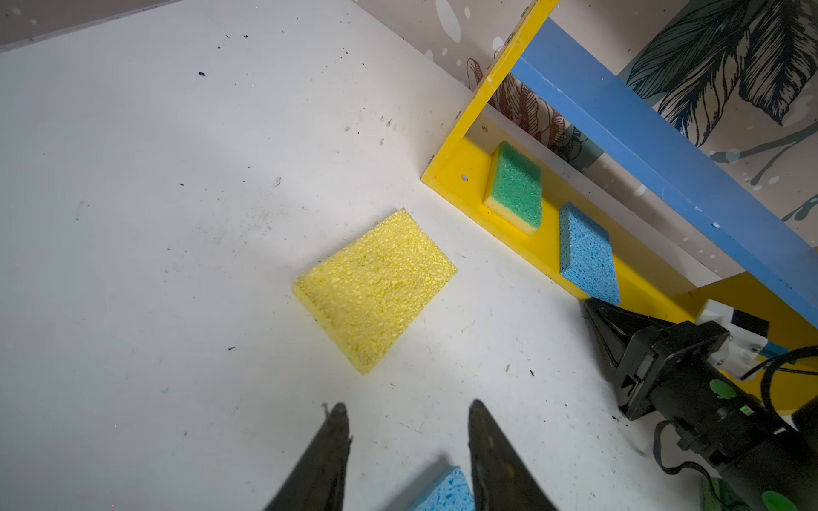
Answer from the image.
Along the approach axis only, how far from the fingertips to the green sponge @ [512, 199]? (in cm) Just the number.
26
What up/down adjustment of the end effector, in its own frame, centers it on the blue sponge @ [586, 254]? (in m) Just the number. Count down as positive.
0.08
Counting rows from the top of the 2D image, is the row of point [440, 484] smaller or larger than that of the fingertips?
larger
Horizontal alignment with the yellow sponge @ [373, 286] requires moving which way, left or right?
left
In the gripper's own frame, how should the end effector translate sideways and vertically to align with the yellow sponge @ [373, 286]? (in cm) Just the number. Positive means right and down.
[-2, 3]
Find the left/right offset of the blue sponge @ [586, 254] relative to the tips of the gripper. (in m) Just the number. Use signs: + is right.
0.23
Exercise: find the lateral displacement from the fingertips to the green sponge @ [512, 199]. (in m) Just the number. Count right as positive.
0.13
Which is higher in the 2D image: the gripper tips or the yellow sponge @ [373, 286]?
the yellow sponge @ [373, 286]
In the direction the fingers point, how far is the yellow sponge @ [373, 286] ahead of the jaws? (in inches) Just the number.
5
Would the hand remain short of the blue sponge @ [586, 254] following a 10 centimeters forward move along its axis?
yes
